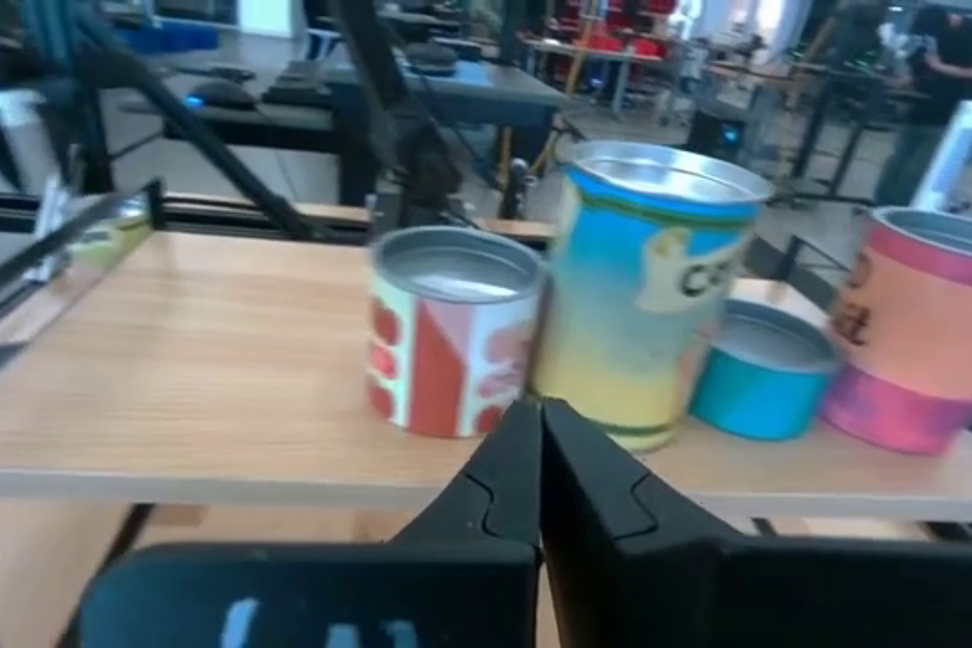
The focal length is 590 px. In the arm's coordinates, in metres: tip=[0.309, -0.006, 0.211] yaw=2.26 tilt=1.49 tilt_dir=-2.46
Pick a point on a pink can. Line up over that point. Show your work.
Pink can: pixel (944, 296)
Going straight down, the gripper lands: below the image
Gap right in the image ≈ 0.160 m
Gap up in the image ≈ 0.103 m
Image right, in the arm's axes = (cos(yaw), sin(yaw)) = (cos(2.26), sin(2.26)) = (-0.636, 0.772)
Image up, in the arm's axes = (-sin(yaw), cos(yaw)) = (-0.772, -0.636)
Move = gap right × image right + gap up × image up = 0.160 × (-0.636, 0.772) + 0.103 × (-0.772, -0.636) = (-0.181, 0.058) m
New position = tip + move = (0.309, -0.006) + (-0.181, 0.058) = (0.128, 0.052) m
Distance to move = √((-0.181)² + 0.058²) = 0.190 m
Lined up to begin with (within 0.02 m)? 0.190 ≥ 0.02, so no
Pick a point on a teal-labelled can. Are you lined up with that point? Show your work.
Teal-labelled can: pixel (771, 362)
Going straight down, the gripper lands: below the image
Gap right in the image ≈ 0.108 m
Gap up in the image ≈ 0.107 m
Image right, in the arm's axes = (cos(yaw), sin(yaw)) = (cos(2.26), sin(2.26)) = (-0.636, 0.772)
Image up, in the arm's axes = (-sin(yaw), cos(yaw)) = (-0.772, -0.636)
Move = gap right × image right + gap up × image up = 0.108 × (-0.636, 0.772) + 0.107 × (-0.772, -0.636) = (-0.151, 0.015) m
New position = tip + move = (0.309, -0.006) + (-0.151, 0.015) = (0.158, 0.009) m
Distance to move = √((-0.151)² + 0.015²) = 0.152 m
Lined up (within 0.02 m)? 0.152 ≥ 0.02, so no
